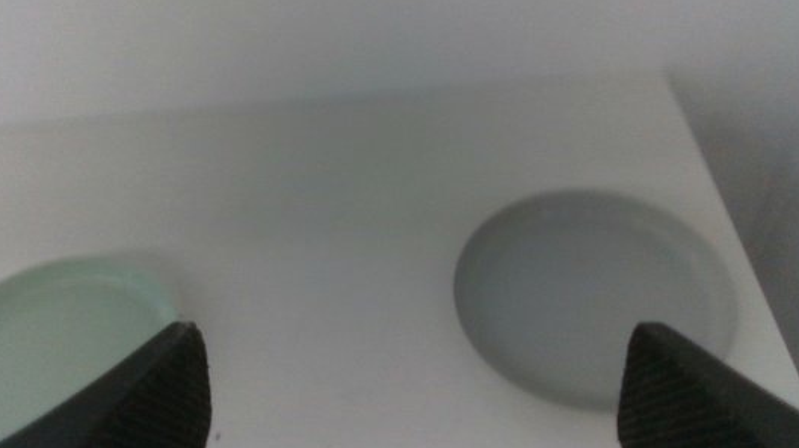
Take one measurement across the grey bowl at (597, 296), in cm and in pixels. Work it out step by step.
Actual span ~ 18.1 cm
Opposite edges: (476, 350), (703, 239)
Span in pixels = sqrt((703 - 476)**2 + (350 - 239)**2) = 253 px
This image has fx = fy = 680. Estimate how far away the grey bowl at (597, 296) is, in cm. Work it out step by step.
Depth = focal length * actual span / span in pixels = 680 * 18.1 / 253 = 48.6 cm
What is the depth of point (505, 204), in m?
0.554
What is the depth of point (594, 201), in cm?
52.2
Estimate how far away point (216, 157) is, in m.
0.627
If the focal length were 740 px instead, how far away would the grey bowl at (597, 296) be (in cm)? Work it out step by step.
Depth = focal length * actual span / span in pixels = 740 * 18.1 / 253 = 52.9 cm
